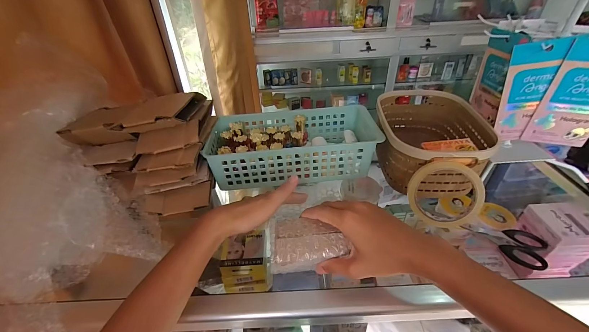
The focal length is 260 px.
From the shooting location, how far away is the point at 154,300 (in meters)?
0.256

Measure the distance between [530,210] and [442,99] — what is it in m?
0.252

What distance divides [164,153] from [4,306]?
9.90 inches

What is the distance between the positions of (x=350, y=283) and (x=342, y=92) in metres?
1.547

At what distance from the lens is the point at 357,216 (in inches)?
11.08

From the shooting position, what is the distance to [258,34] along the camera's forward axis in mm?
1861

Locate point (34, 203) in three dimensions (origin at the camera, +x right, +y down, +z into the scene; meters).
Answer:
(-0.337, 0.049, 0.341)

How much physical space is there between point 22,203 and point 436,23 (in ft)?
6.848

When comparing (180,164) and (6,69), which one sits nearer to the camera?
(180,164)

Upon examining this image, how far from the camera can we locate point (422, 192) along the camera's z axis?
1.383ft

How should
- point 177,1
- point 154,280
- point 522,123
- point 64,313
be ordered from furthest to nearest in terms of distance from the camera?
point 177,1, point 522,123, point 64,313, point 154,280

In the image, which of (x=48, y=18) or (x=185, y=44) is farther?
(x=185, y=44)

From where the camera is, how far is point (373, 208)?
0.291m

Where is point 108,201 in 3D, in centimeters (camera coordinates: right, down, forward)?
(-27.8, 5.4, 39.5)

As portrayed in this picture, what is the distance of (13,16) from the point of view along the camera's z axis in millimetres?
433

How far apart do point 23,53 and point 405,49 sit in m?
1.755

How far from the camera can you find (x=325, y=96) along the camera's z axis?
75.34 inches

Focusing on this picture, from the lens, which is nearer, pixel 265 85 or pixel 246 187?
pixel 246 187

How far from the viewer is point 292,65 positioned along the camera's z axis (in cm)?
206.2

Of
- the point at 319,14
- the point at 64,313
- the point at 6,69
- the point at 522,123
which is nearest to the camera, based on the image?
the point at 64,313

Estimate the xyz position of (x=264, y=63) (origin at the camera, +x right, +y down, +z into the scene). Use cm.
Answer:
(-24.5, -83.4, 214.1)

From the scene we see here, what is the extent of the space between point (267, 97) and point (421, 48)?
3.495ft

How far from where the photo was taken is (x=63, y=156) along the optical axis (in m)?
0.378
